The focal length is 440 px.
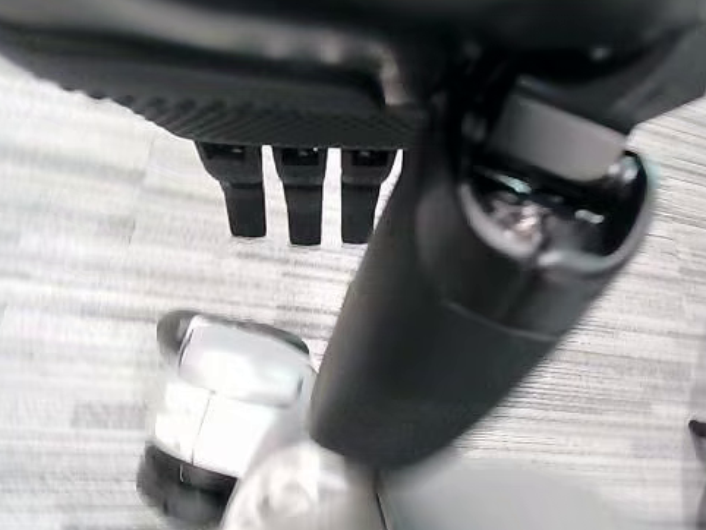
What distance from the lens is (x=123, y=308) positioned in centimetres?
55.4

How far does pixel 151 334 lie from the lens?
1.814 ft

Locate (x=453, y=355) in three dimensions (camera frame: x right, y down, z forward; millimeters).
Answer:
(14, 13, 64)

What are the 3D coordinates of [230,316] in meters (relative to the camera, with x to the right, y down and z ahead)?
(-0.162, 0.069, 0.580)

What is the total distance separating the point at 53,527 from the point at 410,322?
60.9cm

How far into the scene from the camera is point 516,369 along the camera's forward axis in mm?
66

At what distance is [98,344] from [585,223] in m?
0.599

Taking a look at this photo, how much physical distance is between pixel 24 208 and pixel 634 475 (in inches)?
37.84

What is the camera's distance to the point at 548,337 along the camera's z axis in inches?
2.45

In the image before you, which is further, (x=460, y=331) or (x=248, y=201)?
(x=248, y=201)

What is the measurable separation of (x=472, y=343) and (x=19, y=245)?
0.649 metres

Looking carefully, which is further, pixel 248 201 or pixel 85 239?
pixel 85 239

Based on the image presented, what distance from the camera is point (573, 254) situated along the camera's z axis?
0.174 ft

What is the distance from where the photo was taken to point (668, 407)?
741 millimetres

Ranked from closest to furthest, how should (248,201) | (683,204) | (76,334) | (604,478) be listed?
(248,201), (76,334), (604,478), (683,204)

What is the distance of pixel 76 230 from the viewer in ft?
1.857

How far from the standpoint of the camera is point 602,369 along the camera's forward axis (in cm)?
73.2

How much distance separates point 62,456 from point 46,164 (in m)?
0.366

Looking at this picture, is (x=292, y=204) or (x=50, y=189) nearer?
(x=292, y=204)

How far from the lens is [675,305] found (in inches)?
31.49

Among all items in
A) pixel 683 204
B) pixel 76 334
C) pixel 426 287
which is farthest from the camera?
pixel 683 204

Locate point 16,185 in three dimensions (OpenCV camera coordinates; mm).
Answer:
(-427, -101, 563)

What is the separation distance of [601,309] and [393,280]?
81.6 centimetres
